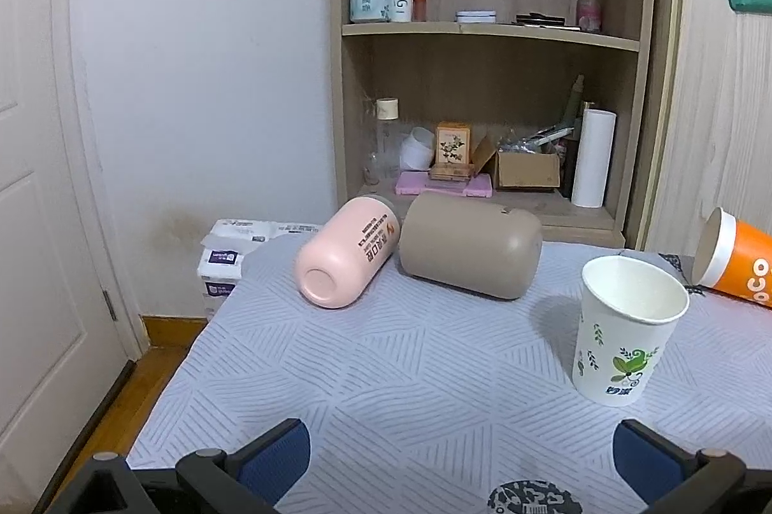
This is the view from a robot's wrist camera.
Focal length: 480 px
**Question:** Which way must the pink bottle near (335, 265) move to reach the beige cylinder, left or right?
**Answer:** right

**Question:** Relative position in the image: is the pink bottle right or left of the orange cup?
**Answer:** left

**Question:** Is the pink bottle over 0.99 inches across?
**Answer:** yes

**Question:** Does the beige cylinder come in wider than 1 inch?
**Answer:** yes

